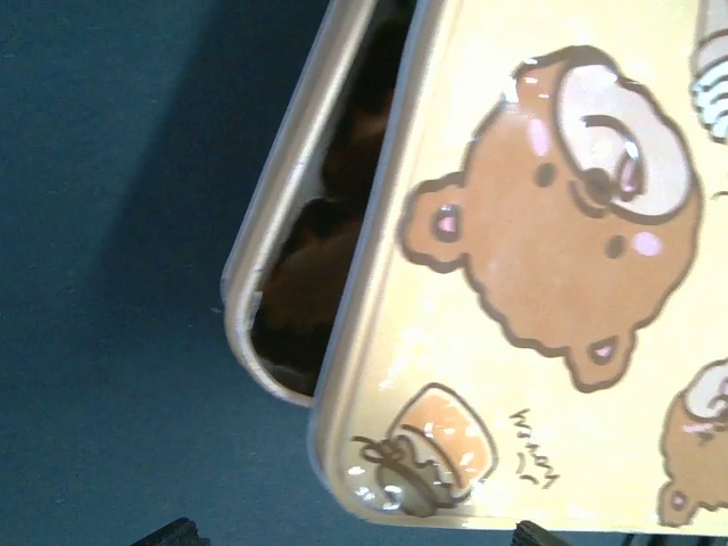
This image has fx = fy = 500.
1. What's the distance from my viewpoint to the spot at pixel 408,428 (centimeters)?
10.8 cm.
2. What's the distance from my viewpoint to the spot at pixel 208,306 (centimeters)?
15.7 cm.
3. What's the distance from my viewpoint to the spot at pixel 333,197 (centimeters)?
11.5 cm.
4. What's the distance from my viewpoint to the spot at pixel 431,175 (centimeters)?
10.2 cm.
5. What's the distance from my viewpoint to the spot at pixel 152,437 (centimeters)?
15.6 cm.
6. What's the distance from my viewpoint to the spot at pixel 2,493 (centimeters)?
14.4 cm.
